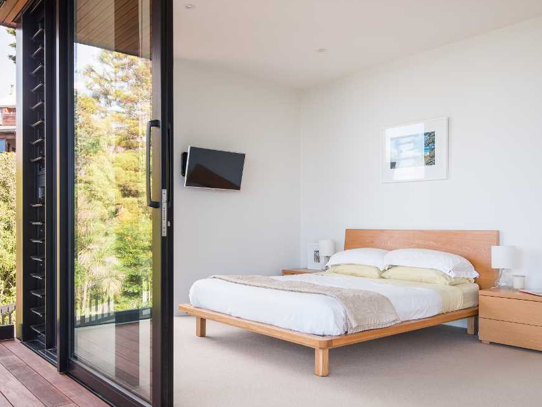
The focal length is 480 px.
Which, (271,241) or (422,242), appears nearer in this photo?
(422,242)

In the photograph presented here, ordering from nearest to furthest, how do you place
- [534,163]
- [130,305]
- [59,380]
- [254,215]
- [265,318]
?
[130,305], [59,380], [265,318], [534,163], [254,215]

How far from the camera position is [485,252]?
4.55 metres

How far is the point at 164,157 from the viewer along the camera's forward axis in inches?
84.6

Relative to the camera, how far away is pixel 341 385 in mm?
2944

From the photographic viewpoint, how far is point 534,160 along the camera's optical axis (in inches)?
170

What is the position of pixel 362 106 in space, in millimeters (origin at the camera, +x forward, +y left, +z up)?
(5766, -1079, 1142)

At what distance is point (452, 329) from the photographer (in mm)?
4725

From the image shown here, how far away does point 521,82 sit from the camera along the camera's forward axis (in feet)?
14.6

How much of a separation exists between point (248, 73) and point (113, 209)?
3.76 m

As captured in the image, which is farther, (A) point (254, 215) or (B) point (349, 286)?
(A) point (254, 215)

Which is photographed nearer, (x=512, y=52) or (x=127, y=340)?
(x=127, y=340)

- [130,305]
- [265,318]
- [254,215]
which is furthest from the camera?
[254,215]

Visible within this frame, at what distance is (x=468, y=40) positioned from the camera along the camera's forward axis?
4.84 metres

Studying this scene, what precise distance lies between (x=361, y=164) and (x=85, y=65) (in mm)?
3591

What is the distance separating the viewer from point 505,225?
4489mm

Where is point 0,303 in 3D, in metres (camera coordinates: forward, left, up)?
(4.62, 2.64, -0.98)

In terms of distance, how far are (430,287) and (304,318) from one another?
139 centimetres

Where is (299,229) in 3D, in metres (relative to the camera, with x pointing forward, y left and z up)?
(6.54, -0.39, -0.36)

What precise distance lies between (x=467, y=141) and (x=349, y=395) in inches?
120

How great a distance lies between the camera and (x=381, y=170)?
550 cm

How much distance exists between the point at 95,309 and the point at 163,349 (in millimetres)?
809

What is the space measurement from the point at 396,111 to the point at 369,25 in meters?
1.20
